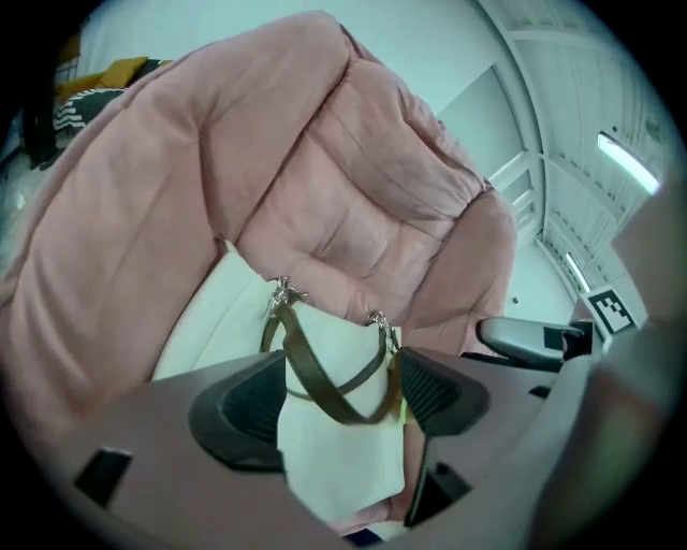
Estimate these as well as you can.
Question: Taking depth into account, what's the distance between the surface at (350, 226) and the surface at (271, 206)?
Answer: 5.1 in

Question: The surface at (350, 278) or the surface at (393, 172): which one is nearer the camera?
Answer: The surface at (393, 172)

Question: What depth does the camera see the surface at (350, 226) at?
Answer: 10.6 in

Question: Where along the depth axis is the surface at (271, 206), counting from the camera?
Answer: 8.3 in

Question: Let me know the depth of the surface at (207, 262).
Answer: 6.6 in

